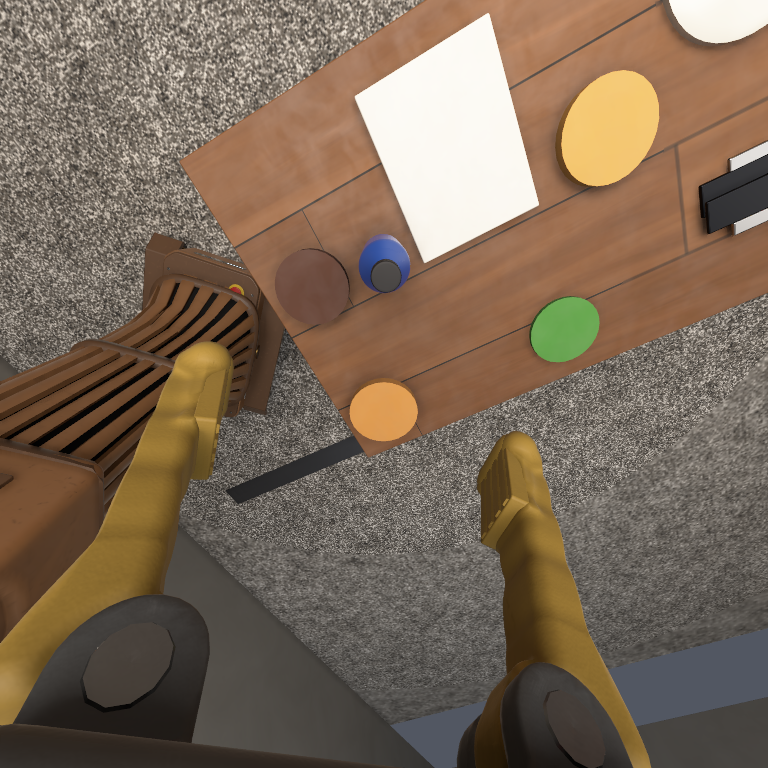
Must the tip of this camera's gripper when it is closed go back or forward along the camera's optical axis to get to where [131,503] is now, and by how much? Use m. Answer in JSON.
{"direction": "back", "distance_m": 0.071}

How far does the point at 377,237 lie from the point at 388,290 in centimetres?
11.8

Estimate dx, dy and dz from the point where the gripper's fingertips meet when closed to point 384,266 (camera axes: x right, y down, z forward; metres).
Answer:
(0.007, -0.117, 0.171)

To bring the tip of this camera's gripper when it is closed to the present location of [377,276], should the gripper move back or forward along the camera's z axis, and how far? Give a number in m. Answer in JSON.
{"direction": "forward", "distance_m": 0.174}

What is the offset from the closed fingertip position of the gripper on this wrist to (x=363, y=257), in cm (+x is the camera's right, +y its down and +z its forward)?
(-1.5, -14.4, 22.4)

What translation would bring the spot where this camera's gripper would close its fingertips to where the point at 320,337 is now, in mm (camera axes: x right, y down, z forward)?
(-88, -83, 385)

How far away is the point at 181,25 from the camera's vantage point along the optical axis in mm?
956

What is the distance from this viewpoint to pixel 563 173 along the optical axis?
1.422 feet

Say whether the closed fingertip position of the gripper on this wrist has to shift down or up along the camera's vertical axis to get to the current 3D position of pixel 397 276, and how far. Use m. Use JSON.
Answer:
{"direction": "up", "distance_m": 0.110}

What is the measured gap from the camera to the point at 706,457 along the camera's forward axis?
5.395 ft

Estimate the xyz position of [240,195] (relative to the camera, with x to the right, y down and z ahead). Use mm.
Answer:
(-181, -237, 437)

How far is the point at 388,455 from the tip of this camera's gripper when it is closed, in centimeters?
150.4

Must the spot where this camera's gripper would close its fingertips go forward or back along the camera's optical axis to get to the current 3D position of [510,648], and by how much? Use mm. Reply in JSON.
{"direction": "back", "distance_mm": 57}

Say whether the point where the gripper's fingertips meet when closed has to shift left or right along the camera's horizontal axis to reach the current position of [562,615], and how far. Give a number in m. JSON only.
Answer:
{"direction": "right", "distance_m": 0.045}

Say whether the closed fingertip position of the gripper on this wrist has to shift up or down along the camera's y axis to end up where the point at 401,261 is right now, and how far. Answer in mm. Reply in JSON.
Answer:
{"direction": "up", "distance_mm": 136}

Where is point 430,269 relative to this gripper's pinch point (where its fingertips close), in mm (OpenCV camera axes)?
(71, -172, 346)

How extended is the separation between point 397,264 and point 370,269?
2.7cm

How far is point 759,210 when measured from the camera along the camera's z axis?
1.458 ft

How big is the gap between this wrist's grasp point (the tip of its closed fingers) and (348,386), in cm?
42.5
